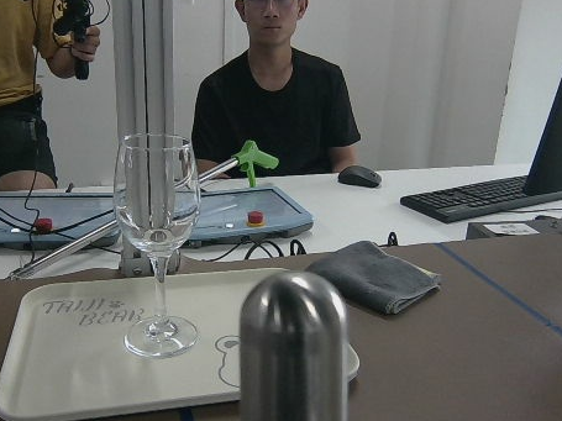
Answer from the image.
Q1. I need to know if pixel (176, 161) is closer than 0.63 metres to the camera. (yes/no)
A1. Yes.

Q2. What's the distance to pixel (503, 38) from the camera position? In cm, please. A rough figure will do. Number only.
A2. 228

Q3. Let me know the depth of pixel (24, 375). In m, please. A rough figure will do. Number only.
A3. 0.49

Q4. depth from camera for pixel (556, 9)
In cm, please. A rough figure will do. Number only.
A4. 225

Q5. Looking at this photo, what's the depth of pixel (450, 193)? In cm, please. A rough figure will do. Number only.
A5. 135

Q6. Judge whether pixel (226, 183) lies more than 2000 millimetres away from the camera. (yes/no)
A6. No.

